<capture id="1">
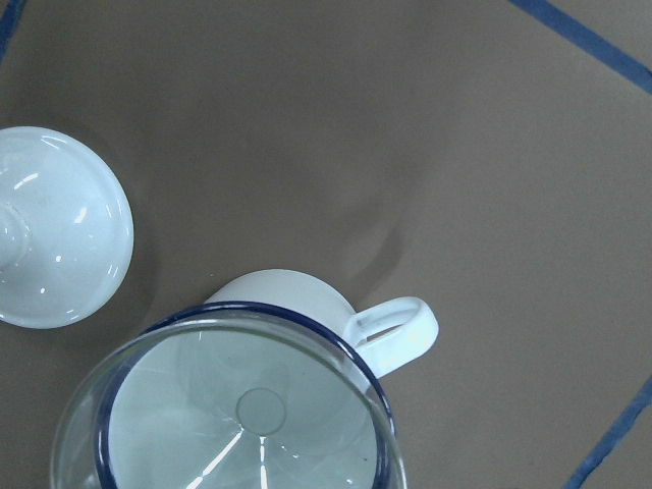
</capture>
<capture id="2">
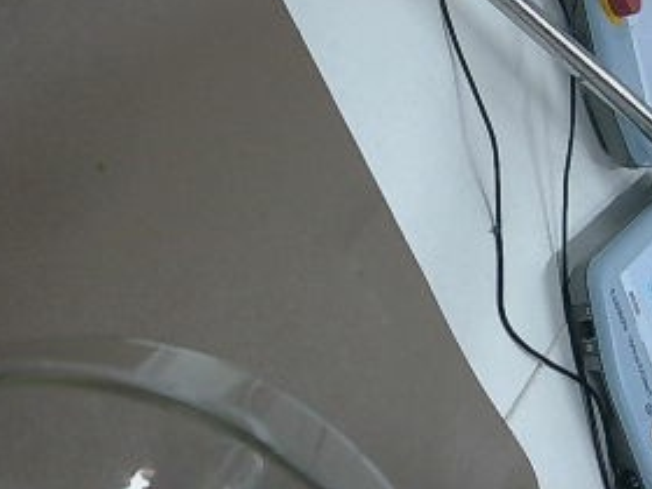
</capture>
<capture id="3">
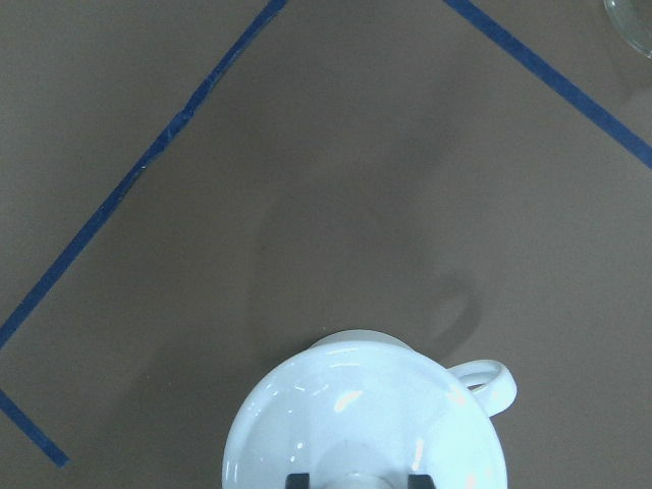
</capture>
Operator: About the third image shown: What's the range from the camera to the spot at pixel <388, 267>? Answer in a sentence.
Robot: Its depth is about 29.6 centimetres.
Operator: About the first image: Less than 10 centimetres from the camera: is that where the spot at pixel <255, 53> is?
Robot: no
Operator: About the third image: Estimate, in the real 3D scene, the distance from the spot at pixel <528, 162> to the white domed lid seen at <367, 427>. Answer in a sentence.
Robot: I get 19.3 centimetres.
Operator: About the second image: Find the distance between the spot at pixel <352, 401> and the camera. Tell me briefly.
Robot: 41.5 centimetres from the camera.
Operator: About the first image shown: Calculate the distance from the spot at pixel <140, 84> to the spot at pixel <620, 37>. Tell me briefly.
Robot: ~24.7 centimetres
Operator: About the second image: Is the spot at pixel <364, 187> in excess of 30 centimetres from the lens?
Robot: yes
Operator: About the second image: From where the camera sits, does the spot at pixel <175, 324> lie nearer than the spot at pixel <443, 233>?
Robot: yes
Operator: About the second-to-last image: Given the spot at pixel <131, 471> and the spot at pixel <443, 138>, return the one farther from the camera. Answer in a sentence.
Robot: The spot at pixel <443, 138> is farther.
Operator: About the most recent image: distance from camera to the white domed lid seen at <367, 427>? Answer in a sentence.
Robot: The white domed lid seen at <367, 427> sits about 17.8 centimetres away.
